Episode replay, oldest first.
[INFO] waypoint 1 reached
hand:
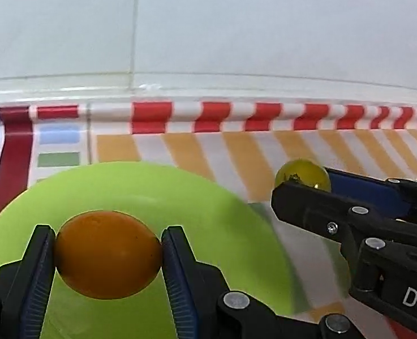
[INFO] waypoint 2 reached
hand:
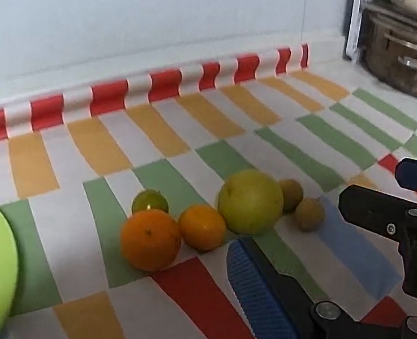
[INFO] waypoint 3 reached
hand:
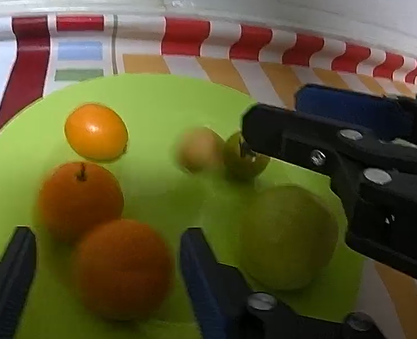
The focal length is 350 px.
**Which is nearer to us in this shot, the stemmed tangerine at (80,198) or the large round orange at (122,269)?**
The large round orange.

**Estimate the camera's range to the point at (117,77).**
About 0.238 m.

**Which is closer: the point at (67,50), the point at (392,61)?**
The point at (67,50).

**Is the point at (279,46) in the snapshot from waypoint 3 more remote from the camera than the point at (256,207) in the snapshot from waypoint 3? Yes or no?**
Yes.

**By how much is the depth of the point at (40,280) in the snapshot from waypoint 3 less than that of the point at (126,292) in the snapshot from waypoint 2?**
0.085 m.

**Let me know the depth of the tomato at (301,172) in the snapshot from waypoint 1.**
About 0.171 m.

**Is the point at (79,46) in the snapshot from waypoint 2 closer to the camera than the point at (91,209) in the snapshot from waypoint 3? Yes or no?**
No.

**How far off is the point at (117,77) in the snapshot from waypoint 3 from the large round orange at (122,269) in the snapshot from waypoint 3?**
About 0.162 m.

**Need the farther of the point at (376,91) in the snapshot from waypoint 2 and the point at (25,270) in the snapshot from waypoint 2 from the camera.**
The point at (376,91) in the snapshot from waypoint 2.

